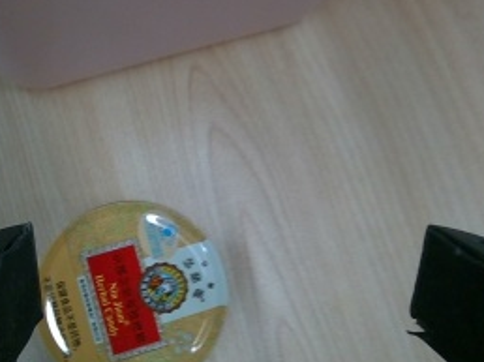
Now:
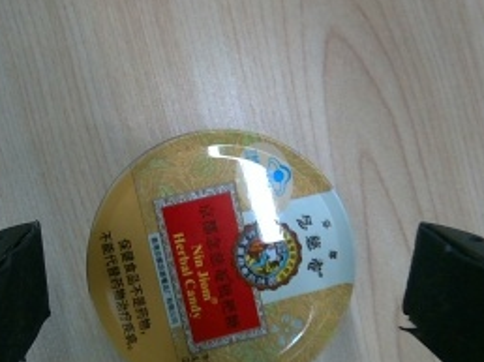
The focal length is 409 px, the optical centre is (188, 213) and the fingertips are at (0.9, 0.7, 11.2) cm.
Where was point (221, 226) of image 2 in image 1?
[128, 269]
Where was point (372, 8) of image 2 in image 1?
[241, 109]
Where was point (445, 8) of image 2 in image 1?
[293, 107]
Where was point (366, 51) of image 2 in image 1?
[239, 139]
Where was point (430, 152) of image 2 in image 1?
[291, 208]
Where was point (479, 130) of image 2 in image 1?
[325, 190]
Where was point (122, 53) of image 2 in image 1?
[62, 147]
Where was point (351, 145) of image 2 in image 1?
[233, 206]
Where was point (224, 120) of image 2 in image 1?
[138, 193]
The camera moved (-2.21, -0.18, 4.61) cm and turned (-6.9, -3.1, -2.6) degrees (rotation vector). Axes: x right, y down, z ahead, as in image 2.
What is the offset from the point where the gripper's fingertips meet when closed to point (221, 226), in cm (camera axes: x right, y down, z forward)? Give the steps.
Same point in image 1: (128, 269)
Lens distortion: small
Without the rotation = (128, 269) rotated by (6.9, 3.1, 2.6) degrees = (150, 217)
Parallax in x = 150 − 221 = -71 px
Pixels from centre = 150 − 188 = -38 px
Depth = (focal length × move right − pixels from centre × move ahead) ÷ parallax = (409 × (-2.21) − (-38) × 4.61) ÷ (-71) = (-903.89 − (-175.18)) ÷ (-71) = -728.71 ÷ (-71) = 10.3 cm
Right of the camera = (x − centre x) × depth ÷ focal length = (221 − 188) × 10.3 ÷ 409 = 0.8 cm
Down from the camera = (y − centre y) × depth ÷ focal length = (226 − 213) × 10.3 ÷ 409 = 0.3 cm
From the fingertips = (right, down, depth) − fingertips = (0.8, 0.3, 10.3) − (0.9, 0.7, 11.2) = (-0.1, -0.4, -0.9) cm
Between the fingers? yes
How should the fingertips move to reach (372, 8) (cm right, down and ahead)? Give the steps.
Same point in image 1: (241, 109)
Lens distortion: small
Without the rotation = (241, 109) rotated by (6.9, 3.1, 2.6) degrees = (272, 57)
Parallax in x = 272 − 372 = -100 px
Pixels from centre = 272 − 188 = 84 px
Depth = (focal length × move right − pixels from centre × move ahead) ÷ parallax = (409 × (-2.21) − 84 × 4.61) ÷ (-100) = (-903.89 − 387.24) ÷ (-100) = -1291.13 ÷ (-100) = 12.9 cm
Right of the camera = (x − centre x) × depth ÷ focal length = (372 − 188) × 12.9 ÷ 409 = 5.8 cm
Down from the camera = (y − centre y) × depth ÷ focal length = (8 − 213) × 12.9 ÷ 409 = -6.5 cm
From the fingertips = (right, down, depth) − fingertips = (5.8, -6.5, 12.9) − (0.9, 0.7, 11.2) = (4.9, -7.2, 1.7) cm
Between the fingers? no
